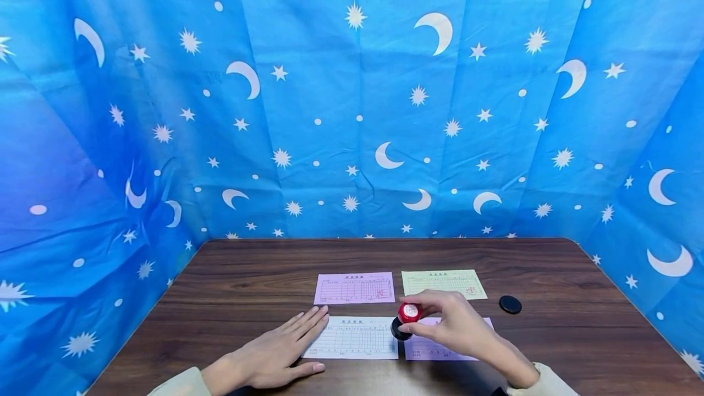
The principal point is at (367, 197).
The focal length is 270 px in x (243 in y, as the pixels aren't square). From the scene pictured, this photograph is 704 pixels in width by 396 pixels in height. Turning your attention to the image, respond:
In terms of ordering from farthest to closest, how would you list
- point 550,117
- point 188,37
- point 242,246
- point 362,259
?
point 242,246, point 362,259, point 550,117, point 188,37

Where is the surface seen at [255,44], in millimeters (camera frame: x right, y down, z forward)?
(-201, -305, 487)

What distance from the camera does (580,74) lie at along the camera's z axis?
515mm

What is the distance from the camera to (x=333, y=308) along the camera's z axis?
1.800 ft

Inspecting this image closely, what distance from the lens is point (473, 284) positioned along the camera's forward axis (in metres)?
0.599

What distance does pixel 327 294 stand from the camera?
58.9 cm

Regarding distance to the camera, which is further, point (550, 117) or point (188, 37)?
point (550, 117)

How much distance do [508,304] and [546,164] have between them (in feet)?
1.142

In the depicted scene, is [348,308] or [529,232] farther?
[529,232]

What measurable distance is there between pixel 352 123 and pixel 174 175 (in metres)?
0.431

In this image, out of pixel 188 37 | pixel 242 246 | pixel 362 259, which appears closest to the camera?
pixel 188 37

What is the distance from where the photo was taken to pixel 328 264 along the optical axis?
665 millimetres

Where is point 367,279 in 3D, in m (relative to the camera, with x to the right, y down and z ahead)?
(0.000, 0.209, 0.620)

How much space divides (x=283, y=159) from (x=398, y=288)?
411mm

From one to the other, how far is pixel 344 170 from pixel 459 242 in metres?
0.373

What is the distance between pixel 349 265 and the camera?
65.8 centimetres

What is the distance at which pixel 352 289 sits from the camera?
0.598m

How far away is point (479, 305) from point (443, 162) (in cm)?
34.6

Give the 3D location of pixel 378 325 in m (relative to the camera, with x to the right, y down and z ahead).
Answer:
(0.022, 0.278, 0.526)

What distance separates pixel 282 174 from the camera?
2.094 ft

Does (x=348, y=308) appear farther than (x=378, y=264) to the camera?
No

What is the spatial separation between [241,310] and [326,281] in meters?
0.184

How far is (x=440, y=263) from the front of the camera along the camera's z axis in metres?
0.654
